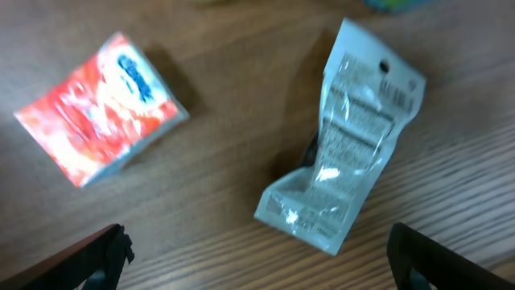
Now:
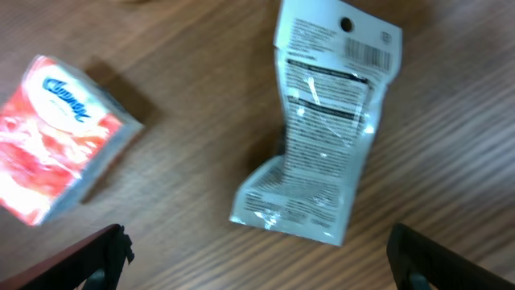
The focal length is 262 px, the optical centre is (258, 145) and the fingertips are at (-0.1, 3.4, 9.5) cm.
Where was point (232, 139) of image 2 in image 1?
[263, 144]
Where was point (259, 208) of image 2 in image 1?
[279, 210]
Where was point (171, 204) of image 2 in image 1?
[195, 191]
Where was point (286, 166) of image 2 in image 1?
[310, 178]
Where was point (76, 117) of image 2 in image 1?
[140, 97]
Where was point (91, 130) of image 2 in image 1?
[152, 111]
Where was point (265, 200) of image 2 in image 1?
[285, 204]
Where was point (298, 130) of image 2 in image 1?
[327, 148]
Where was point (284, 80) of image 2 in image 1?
[324, 103]
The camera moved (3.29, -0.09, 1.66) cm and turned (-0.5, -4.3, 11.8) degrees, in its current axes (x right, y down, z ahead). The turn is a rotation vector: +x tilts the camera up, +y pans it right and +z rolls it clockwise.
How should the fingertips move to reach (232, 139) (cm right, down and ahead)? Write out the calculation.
Same point in image 1: (263, 144)
Lens distortion: small
Without the rotation = (263, 144) rotated by (0.5, 4.3, -11.8) degrees = (282, 139)
Shift in x = 282 - 232 = 50 px
Pixels from centre = 282 - 258 = 24 px
Depth = (focal length × move right - pixels from centre × move ahead) / shift = (262 × 3.29 - 24 × 1.66) / 50 = (861.98 - 39.84) / 50 = 822.14 / 50 = 16.4 cm
Right of the camera = (x - centre x) × depth / focal length = (232 - 258) × 16.4 / 262 = -1.6 cm
Down from the camera = (y - centre y) × depth / focal length = (139 - 145) × 16.4 / 262 = -0.4 cm
From the fingertips = (right, down, depth) - fingertips = (-1.6, -0.4, 16.4) - (-0.1, 3.4, 9.5) = (-1.5, -3.8, 6.9) cm
Would closing now pinch that exact spot? no
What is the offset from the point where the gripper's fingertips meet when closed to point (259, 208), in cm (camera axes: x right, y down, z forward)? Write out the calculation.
Same point in image 1: (279, 210)
Lens distortion: small
Without the rotation = (279, 210) rotated by (0.5, 4.3, -11.8) degrees = (312, 201)
Shift in x = 312 - 259 = 53 px
Pixels from centre = 312 - 258 = 54 px
Depth = (focal length × move right - pixels from centre × move ahead) / shift = (262 × 3.29 - 54 × 1.66) / 53 = (861.98 - 89.64) / 53 = 772.34 / 53 = 14.6 cm
Right of the camera = (x - centre x) × depth / focal length = (259 - 258) × 14.6 / 262 = 0.1 cm
Down from the camera = (y - centre y) × depth / focal length = (208 - 145) × 14.6 / 262 = 3.5 cm
From the fingertips = (right, down, depth) - fingertips = (0.1, 3.5, 14.6) - (-0.1, 3.4, 9.5) = (0.2, 0.1, 5.1) cm
Would closing now pinch that exact spot? no
